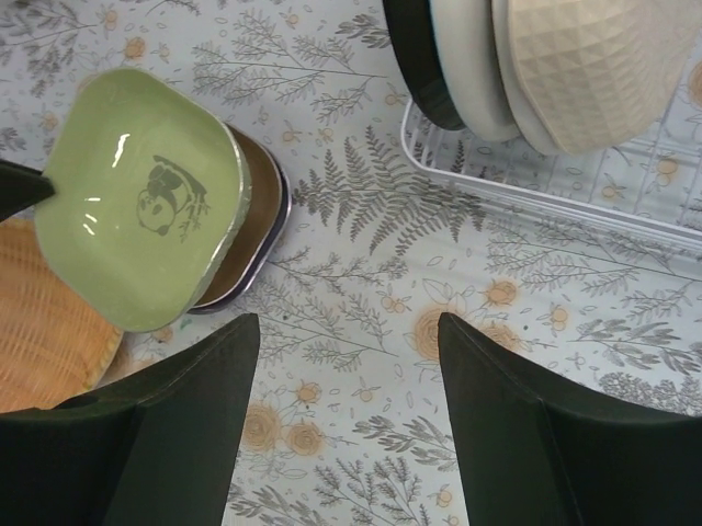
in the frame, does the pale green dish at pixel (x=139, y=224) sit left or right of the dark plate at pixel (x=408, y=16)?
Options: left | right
left

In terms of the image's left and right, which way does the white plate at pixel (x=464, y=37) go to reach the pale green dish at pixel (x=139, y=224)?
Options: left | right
left

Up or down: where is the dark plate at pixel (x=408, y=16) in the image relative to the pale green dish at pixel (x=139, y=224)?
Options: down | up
up

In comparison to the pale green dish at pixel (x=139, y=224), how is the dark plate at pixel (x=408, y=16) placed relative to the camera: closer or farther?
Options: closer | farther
closer

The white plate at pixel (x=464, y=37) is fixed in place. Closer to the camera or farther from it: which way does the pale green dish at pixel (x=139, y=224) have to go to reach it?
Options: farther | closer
closer

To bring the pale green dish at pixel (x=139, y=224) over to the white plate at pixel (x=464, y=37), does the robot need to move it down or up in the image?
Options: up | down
up

